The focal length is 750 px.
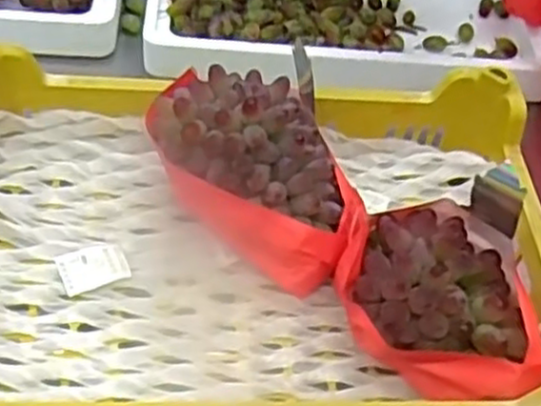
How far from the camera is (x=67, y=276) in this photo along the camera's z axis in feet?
1.829

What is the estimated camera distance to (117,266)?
0.570m

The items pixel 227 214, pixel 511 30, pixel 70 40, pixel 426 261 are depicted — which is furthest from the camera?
pixel 511 30

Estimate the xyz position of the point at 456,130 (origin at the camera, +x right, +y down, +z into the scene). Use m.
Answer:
(0.160, -0.063, 0.645)

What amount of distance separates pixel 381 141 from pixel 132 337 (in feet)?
0.922

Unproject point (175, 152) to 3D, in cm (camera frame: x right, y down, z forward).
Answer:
(-7.2, -3.9, 56.8)

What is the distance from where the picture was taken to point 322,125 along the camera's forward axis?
0.655 metres

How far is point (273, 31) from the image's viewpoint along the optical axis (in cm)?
78.1

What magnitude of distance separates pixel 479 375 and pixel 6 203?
368 millimetres

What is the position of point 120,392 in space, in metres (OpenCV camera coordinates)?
(-0.101, 0.128, 0.507)

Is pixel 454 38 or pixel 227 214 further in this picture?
pixel 454 38

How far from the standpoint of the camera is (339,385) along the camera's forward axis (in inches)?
20.95

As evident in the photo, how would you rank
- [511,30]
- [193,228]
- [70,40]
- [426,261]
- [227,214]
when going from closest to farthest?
[426,261], [227,214], [193,228], [70,40], [511,30]

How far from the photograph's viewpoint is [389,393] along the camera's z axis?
1.735 ft

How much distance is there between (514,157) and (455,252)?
0.141 m

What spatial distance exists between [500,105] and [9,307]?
0.413 metres

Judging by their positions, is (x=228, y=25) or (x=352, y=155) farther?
(x=228, y=25)

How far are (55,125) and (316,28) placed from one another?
1.003ft

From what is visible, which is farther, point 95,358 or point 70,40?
point 70,40

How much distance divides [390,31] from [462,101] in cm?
21.3

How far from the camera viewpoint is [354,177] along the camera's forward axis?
2.147 ft

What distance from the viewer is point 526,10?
2.590 feet

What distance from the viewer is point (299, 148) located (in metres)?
0.548
